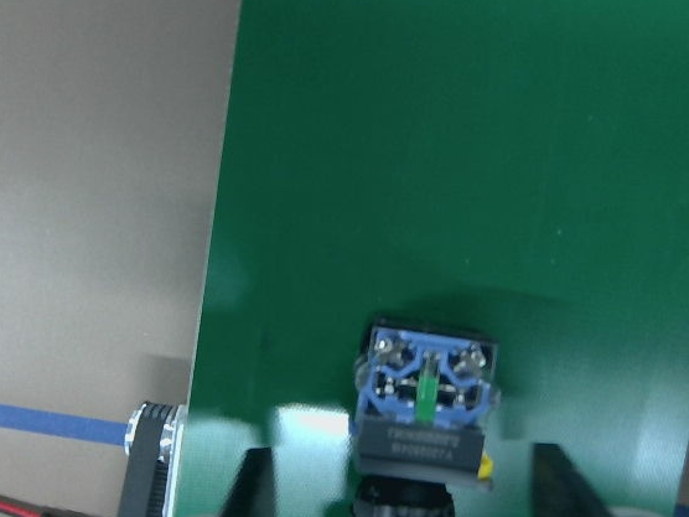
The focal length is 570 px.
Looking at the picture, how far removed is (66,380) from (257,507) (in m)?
0.150

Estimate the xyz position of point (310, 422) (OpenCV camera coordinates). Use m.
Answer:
(-0.010, 0.049, 0.171)

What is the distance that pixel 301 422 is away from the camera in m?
0.171

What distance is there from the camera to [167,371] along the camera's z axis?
0.245 m

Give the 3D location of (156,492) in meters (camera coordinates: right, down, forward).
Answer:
(-0.066, 0.083, 0.204)

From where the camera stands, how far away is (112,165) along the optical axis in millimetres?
240

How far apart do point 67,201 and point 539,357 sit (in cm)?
19.5

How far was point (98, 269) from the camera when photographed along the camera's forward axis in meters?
0.243

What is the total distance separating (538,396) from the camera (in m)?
0.168

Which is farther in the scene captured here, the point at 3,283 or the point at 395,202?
the point at 3,283

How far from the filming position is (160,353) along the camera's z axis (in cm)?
24.5

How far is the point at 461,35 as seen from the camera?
0.163m

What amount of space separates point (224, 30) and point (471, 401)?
0.176 metres

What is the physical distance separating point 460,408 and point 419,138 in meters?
0.076

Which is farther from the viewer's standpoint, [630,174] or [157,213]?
[157,213]

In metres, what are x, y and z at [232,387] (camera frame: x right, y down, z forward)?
(-0.033, 0.038, 0.171)

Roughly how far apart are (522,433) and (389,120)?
99 mm

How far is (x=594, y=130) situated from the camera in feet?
0.535

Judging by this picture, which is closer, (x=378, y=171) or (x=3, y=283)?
(x=378, y=171)

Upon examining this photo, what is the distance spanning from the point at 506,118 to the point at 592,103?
0.082 ft

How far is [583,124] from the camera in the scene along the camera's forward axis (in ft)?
0.535
